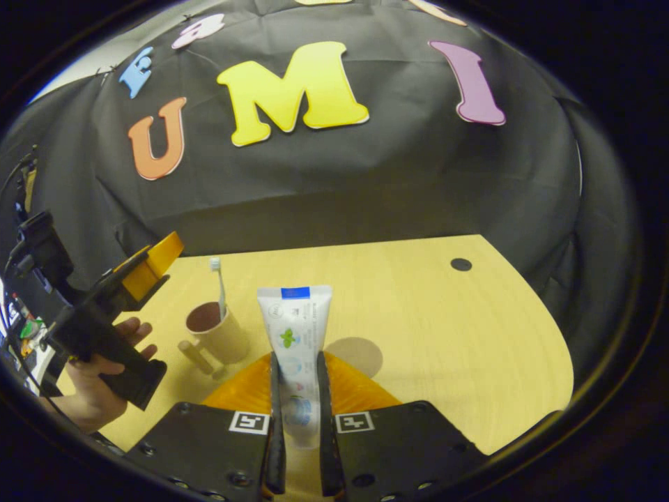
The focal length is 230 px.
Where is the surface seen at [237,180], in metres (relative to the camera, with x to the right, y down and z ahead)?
(-0.257, -0.228, 0.572)

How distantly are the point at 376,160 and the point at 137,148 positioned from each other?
2.642 ft

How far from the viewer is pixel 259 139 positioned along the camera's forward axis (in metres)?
0.516

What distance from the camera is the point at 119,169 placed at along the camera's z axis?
549 millimetres

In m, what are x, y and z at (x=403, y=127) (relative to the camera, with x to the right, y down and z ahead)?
(0.178, -0.341, 0.468)

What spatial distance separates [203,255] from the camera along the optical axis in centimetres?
71.0

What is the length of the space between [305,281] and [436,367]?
32.0cm

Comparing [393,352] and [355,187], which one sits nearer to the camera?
[393,352]

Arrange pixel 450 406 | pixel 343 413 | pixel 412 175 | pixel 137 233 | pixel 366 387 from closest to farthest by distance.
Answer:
pixel 343 413
pixel 366 387
pixel 450 406
pixel 412 175
pixel 137 233

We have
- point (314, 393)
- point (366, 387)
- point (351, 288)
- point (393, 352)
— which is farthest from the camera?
point (351, 288)

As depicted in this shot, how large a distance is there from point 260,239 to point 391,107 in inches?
21.85

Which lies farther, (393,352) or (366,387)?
(393,352)

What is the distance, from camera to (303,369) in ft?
0.395

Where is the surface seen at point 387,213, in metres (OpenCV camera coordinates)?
(0.138, -0.113, 0.582)

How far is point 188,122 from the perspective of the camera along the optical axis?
49.5 centimetres

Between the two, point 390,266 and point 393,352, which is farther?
point 390,266

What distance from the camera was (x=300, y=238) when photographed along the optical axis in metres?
0.638

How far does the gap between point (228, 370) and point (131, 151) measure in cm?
89.8

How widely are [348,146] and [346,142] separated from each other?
11 mm

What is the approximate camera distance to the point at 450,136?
0.458 meters

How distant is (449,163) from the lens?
495 millimetres

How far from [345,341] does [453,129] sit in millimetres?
592

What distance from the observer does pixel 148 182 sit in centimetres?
58.2
